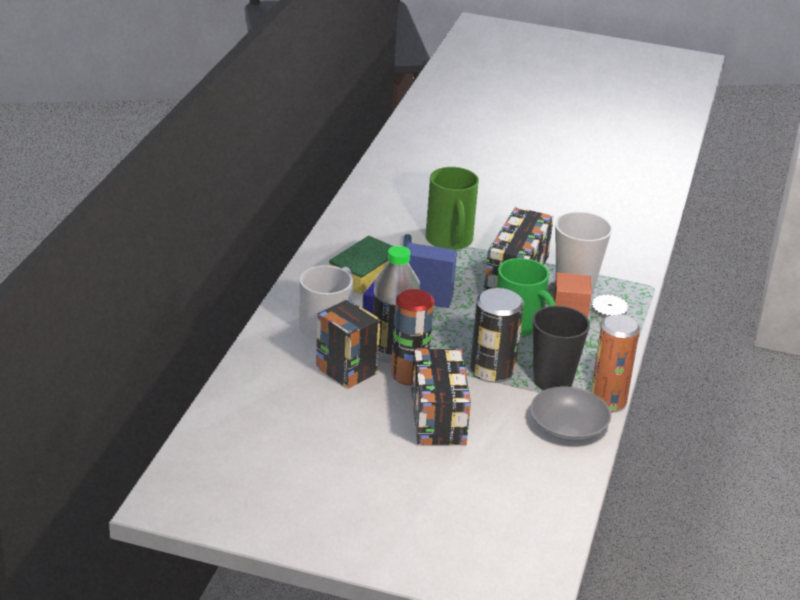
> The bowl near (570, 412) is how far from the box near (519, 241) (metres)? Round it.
0.3 m
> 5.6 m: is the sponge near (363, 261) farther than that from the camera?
no
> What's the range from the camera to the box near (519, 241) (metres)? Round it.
2.3 m
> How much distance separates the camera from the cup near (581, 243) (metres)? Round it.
2.3 m
